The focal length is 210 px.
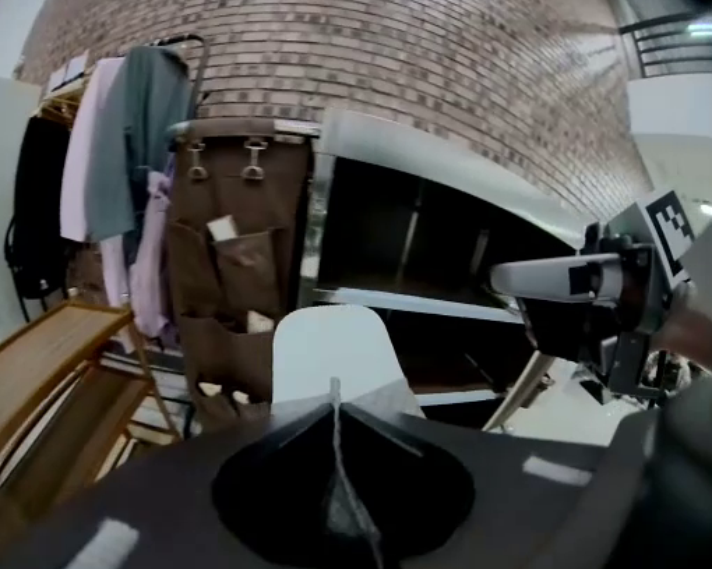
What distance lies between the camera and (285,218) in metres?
0.36

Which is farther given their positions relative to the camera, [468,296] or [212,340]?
[468,296]

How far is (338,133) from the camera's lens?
0.30 metres

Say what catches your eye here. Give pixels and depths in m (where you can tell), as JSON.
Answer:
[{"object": "brown organizer", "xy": [232, 260], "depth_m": 0.304}, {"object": "slipper", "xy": [281, 494]}]

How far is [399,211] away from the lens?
79.5 centimetres

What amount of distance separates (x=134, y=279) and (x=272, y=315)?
1.577 feet

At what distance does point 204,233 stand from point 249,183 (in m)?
0.12

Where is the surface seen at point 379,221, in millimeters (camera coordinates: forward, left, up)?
(794, -89, 241)

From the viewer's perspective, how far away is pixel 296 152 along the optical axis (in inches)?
12.72

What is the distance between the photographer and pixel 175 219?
0.31 m

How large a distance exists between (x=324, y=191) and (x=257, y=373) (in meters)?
0.42

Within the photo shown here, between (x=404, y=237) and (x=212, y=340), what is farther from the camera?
(x=404, y=237)

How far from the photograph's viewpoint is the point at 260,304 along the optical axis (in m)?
0.38

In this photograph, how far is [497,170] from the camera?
1.186 feet

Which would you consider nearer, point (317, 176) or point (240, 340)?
point (317, 176)

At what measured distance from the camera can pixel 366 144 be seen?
0.32m

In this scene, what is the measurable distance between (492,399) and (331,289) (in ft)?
2.40

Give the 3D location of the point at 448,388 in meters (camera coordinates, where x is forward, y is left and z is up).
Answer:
(0.639, -0.320, -0.342)
